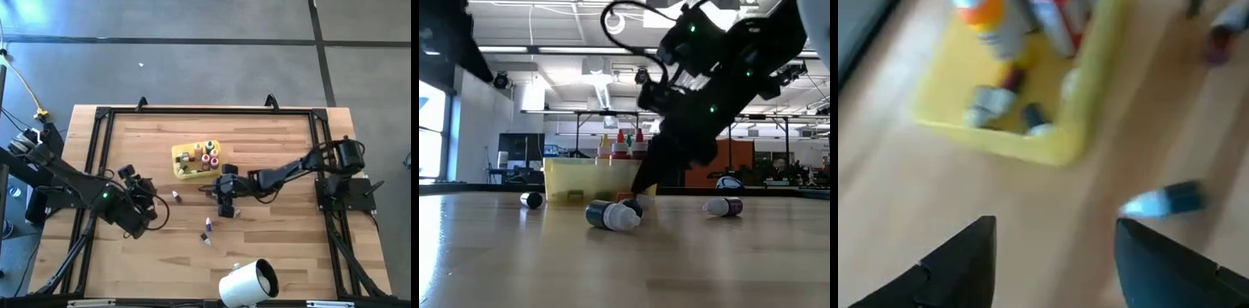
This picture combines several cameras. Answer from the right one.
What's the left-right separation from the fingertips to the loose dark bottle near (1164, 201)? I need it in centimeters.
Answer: right 7.9
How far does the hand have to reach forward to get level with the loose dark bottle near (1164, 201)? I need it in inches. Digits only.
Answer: 5.1
